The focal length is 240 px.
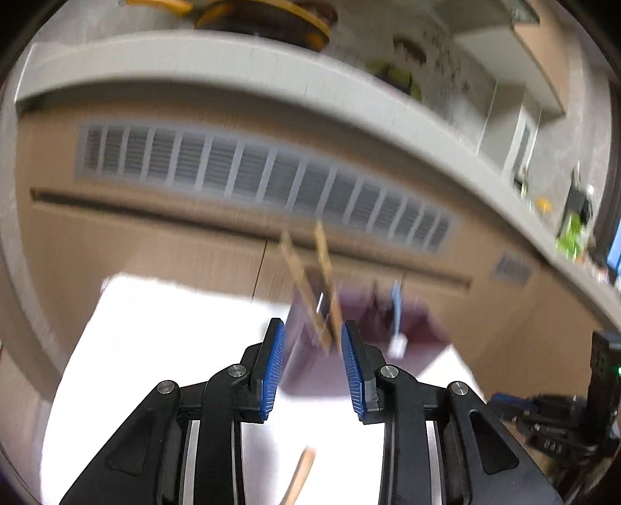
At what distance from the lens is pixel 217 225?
0.276 metres

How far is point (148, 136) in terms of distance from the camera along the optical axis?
0.196 metres

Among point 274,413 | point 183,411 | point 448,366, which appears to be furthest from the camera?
point 448,366

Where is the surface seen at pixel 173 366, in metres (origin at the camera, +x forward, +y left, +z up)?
(0.212, 0.151, -0.114)

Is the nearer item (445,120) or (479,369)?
(479,369)

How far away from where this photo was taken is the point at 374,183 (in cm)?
28.4

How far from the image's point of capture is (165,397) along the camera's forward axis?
0.206 feet

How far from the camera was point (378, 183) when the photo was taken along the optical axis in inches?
11.21

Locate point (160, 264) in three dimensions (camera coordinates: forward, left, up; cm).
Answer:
(28.2, 20.8, -0.3)

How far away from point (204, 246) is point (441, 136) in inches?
13.21

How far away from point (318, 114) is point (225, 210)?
0.504 feet

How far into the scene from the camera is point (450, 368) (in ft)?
1.143

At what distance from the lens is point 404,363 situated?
21.3cm

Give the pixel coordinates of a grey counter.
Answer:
[233,58]

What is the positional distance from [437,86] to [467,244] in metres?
0.792

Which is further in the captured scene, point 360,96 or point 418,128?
point 418,128

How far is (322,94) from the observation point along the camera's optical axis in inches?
7.75

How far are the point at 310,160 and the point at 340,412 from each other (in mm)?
292
